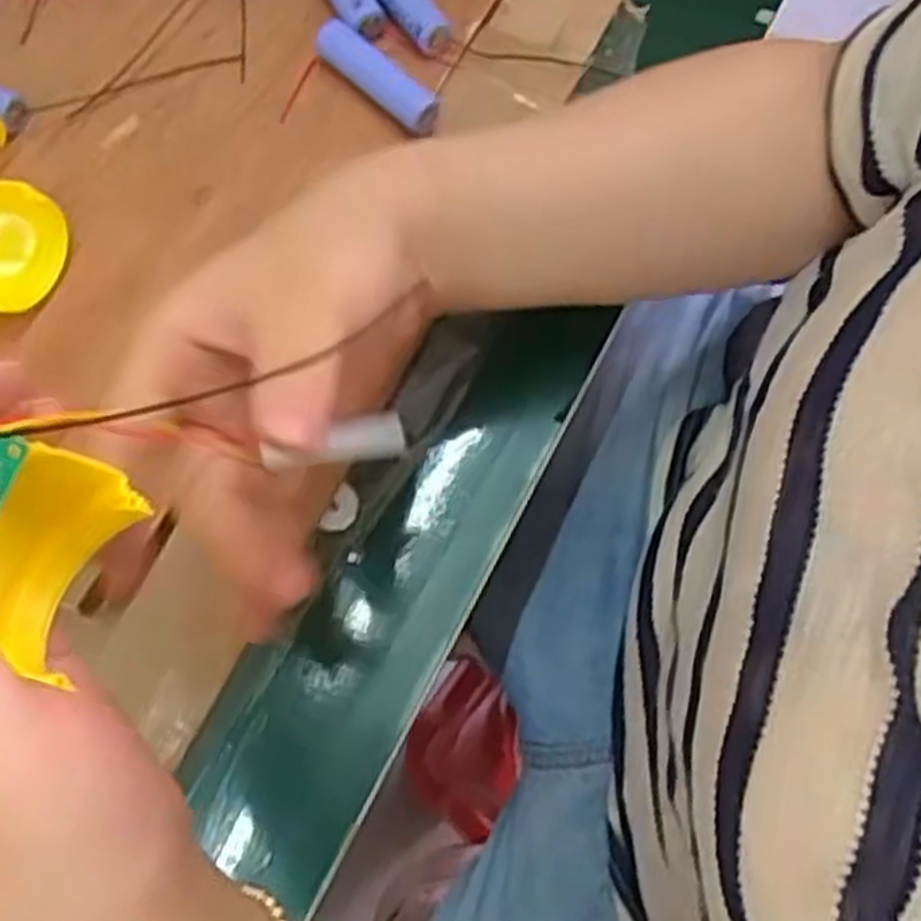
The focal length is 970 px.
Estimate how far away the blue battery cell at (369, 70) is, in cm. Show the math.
Edges: (318, 31), (434, 124)
True size ≈ 6.8 cm
Size in the image = sqrt((434 - 318)^2 + (124 - 31)^2) = 149 px
Depth = focal length * true size / size in the image = 970 * 6.8 / 149 = 44.3 cm
